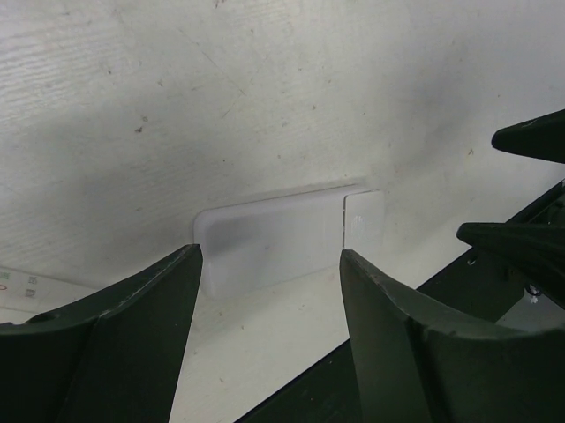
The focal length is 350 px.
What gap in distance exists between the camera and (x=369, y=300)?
3.92 inches

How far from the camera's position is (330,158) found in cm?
23.9

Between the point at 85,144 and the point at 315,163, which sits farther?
the point at 315,163

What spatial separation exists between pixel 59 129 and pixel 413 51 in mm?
238

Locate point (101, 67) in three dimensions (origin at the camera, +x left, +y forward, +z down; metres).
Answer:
(0.082, 0.157, -0.068)

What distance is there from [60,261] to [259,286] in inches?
4.24

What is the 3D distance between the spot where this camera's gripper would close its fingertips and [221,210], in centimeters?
6.3

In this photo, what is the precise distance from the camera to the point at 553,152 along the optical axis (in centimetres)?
20.9

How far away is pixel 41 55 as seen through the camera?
0.14 metres

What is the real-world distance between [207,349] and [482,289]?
1.096ft

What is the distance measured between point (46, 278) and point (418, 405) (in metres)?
0.17

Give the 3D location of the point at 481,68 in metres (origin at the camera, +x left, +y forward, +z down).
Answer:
(-0.177, 0.303, -0.130)

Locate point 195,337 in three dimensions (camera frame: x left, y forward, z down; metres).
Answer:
(0.054, 0.218, 0.077)

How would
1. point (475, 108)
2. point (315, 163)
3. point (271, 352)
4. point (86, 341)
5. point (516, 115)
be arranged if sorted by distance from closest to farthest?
point (86, 341)
point (315, 163)
point (271, 352)
point (475, 108)
point (516, 115)

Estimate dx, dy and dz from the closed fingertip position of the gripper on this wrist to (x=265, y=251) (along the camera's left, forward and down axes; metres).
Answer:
(0.004, 0.064, 0.005)

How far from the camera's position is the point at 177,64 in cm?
17.4

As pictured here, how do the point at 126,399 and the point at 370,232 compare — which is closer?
the point at 126,399

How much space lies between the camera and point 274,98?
207 mm

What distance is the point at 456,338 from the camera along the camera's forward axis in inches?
2.00

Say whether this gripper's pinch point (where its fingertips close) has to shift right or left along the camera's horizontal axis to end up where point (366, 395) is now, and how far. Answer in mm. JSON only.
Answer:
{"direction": "right", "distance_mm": 31}

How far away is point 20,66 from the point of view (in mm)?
143

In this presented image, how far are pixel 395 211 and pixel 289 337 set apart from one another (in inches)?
5.25

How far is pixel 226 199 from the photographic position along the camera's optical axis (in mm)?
206

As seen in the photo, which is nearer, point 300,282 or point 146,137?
point 146,137

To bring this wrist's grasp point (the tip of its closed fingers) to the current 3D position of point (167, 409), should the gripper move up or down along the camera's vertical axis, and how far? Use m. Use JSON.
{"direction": "down", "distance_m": 0.046}

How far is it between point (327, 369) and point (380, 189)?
157 mm

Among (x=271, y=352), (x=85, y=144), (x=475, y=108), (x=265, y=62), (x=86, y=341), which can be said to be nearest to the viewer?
(x=86, y=341)
